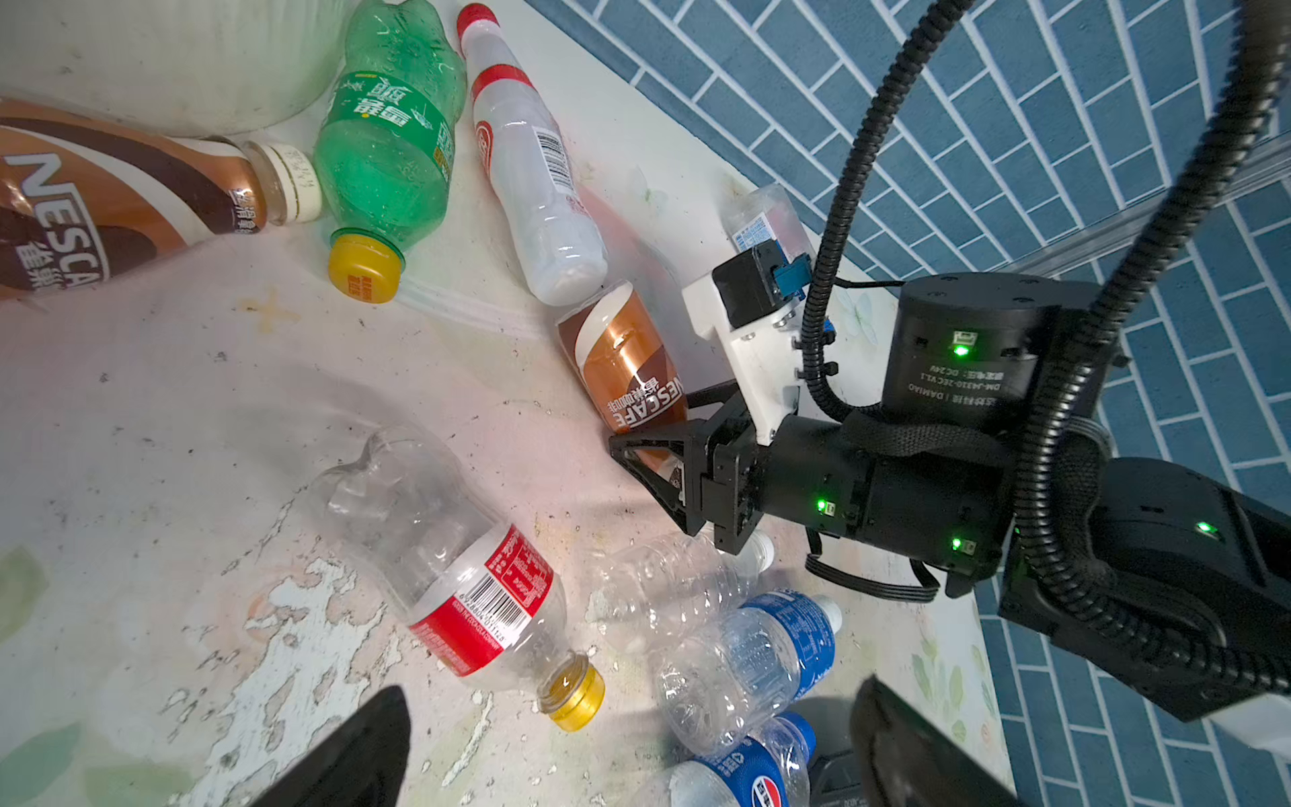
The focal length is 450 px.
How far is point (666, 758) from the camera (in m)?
0.29
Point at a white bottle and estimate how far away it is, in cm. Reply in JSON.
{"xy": [532, 174], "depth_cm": 27.9}
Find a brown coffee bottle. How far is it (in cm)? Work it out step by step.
Position in the image: (622, 364)
Opposite edges: (584, 387), (664, 345)
Size in the image = sqrt((664 - 584)^2 + (387 - 345)^2) = 90 px
Physical size: about 5.5 cm
Depth = focal length * physical size / size in the image = 450 * 5.5 / 90 = 27.5 cm
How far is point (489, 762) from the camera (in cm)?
23.1
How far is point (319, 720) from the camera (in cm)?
19.7
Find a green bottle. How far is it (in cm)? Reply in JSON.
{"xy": [386, 140], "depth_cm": 21.6}
